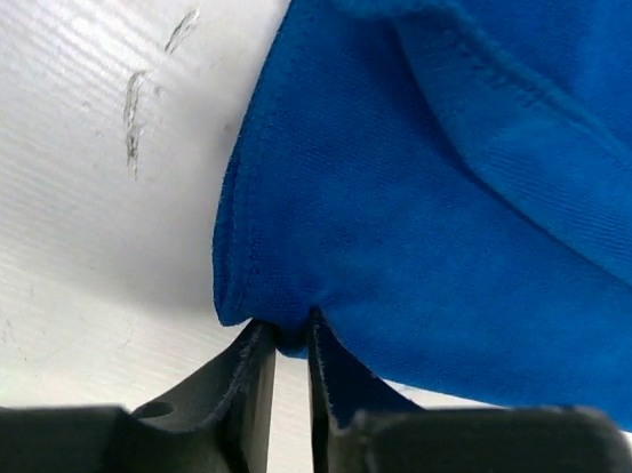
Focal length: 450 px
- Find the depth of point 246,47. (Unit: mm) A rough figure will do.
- 111 millimetres
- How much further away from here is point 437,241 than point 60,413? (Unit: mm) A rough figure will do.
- 110 millimetres
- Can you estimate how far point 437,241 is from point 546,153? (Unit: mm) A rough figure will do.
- 41 millimetres
